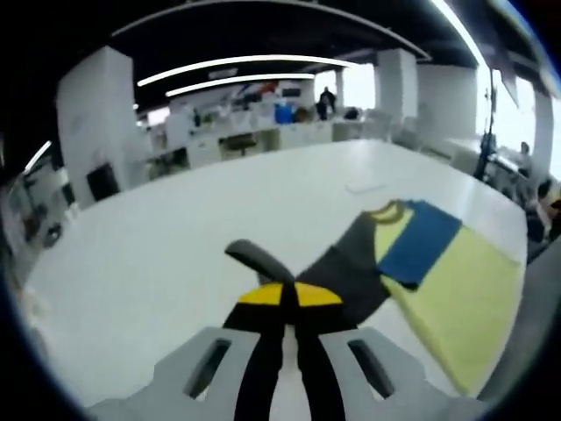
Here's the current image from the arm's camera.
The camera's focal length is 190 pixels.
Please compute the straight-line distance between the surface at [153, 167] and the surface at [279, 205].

295.5 cm

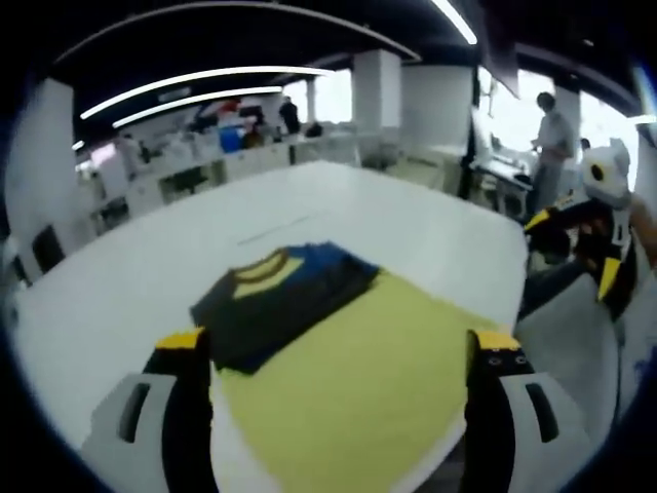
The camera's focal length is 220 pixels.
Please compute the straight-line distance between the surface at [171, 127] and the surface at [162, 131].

30.2 cm

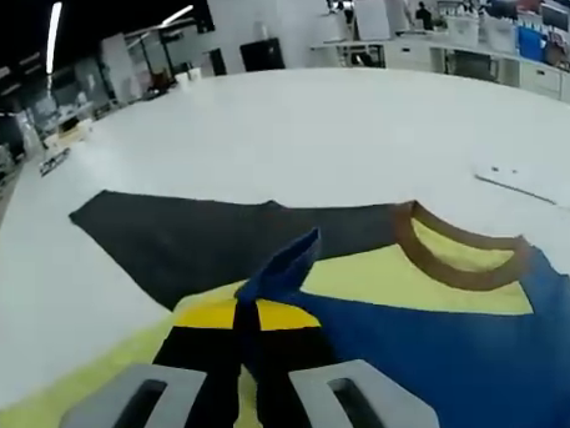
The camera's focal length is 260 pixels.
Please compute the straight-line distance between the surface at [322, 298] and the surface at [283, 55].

273.3 cm

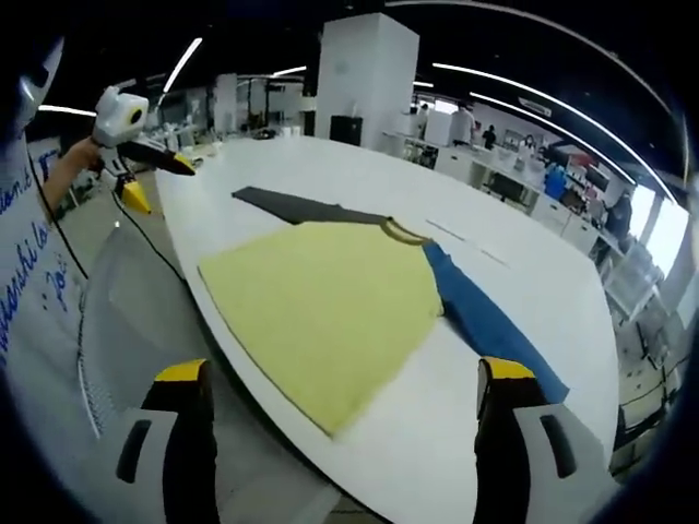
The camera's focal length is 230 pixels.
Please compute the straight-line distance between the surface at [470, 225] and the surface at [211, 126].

658.9 cm

